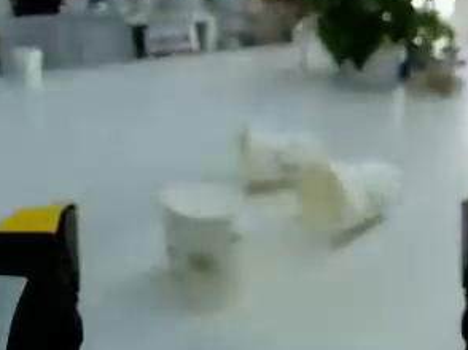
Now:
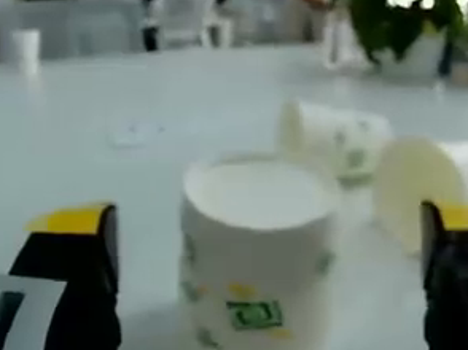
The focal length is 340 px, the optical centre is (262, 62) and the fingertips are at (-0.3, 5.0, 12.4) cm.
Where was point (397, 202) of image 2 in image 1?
[314, 205]
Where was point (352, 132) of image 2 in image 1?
[287, 153]
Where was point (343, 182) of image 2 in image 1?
[282, 187]
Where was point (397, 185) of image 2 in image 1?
[313, 192]
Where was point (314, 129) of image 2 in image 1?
[258, 150]
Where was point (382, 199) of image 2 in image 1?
[305, 202]
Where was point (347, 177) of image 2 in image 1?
[286, 183]
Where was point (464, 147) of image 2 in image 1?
[364, 165]
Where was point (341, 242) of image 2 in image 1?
[278, 236]
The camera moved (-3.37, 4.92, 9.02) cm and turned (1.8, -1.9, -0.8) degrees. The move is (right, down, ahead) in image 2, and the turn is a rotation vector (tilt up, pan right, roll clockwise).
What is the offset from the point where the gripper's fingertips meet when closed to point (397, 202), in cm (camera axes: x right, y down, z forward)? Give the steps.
In image 1: (314, 205)
Lens distortion: too large to triangulate
Estimated depth ~ 19.4 cm
Right of the camera ~ 8.7 cm
Down from the camera ~ 9.1 cm
Offset = (right, down, depth) - fingertips = (8.7, 9.1, 19.4) - (-0.3, 5.0, 12.4) = (9.0, 4.1, 7.0) cm
Would the fingertips close on that exact spot? no
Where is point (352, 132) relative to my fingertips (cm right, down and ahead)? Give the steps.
In image 1: (287, 153)
Lens distortion: small
Without the rotation = (287, 153) rotated by (-1.8, 1.9, 0.8) degrees = (297, 165)
Disparity in x = 297 - 352 = -55 px
Pixels from centre = 297 - 262 = 35 px
Depth = (focal length * move right - pixels from centre * move ahead) / disparity = (340 * (-3.37) - 35 * 9.02) / (-55) = (-1145.8 - 315.7) / (-55) = -1461.5 / (-55) = 26.6 cm
Right of the camera ~ 7.3 cm
Down from the camera ~ 5.7 cm
Offset = (right, down, depth) - fingertips = (7.3, 5.7, 26.6) - (-0.3, 5.0, 12.4) = (7.6, 0.7, 14.2) cm
Would the fingertips close on that exact spot? no
